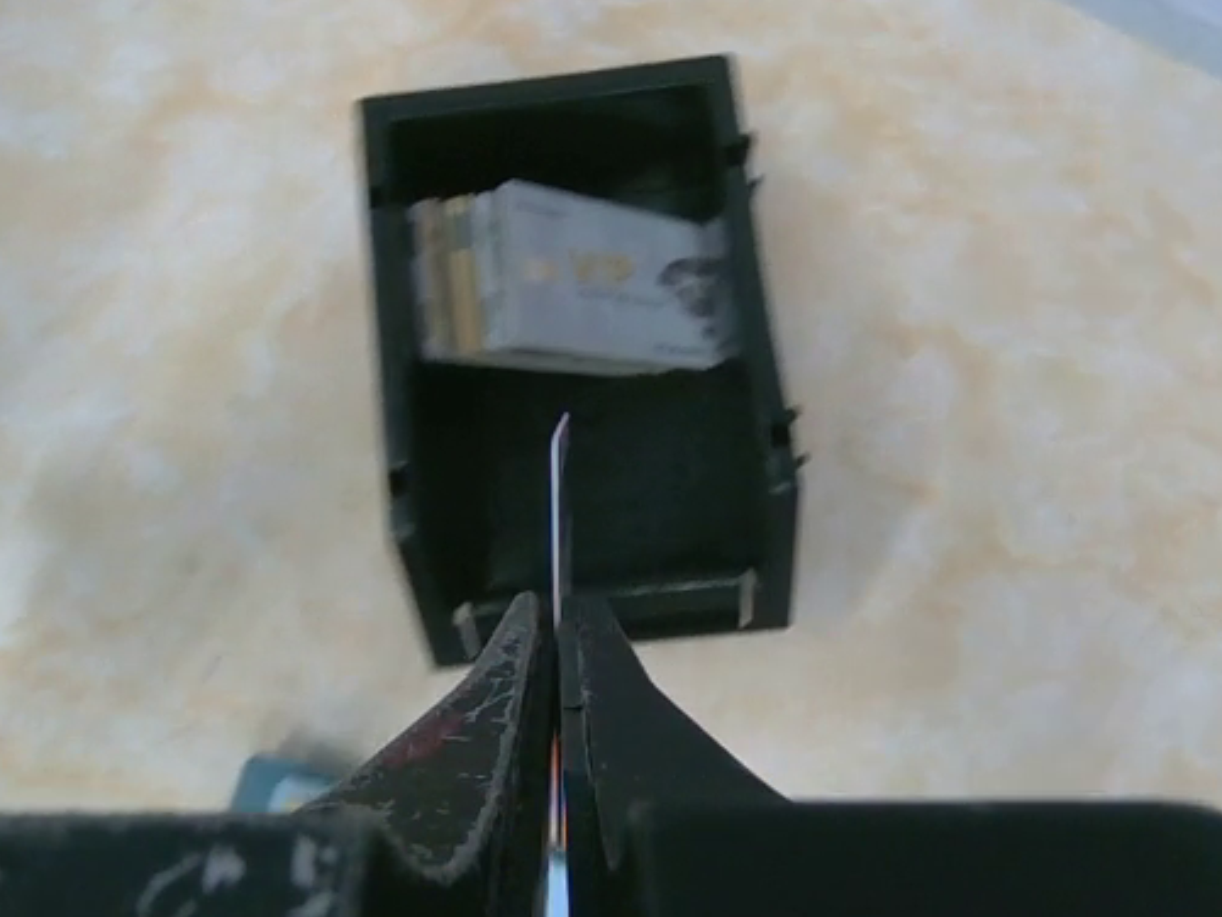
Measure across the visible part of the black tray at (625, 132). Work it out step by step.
Physical size ~ 11.7 cm
Edges: (382, 382), (773, 339)
Apparent size = sqrt((773 - 382)**2 + (382 - 339)**2) = 393 px
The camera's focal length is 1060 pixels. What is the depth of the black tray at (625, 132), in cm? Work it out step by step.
Distance = focal length * physical size / apparent size = 1060 * 11.7 / 393 = 31.6 cm
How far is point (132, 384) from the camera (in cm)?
39.8
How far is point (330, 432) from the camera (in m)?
0.393
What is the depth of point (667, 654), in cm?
37.8
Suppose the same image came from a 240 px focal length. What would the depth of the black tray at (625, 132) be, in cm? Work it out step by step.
Distance = focal length * physical size / apparent size = 240 * 11.7 / 393 = 7.1 cm
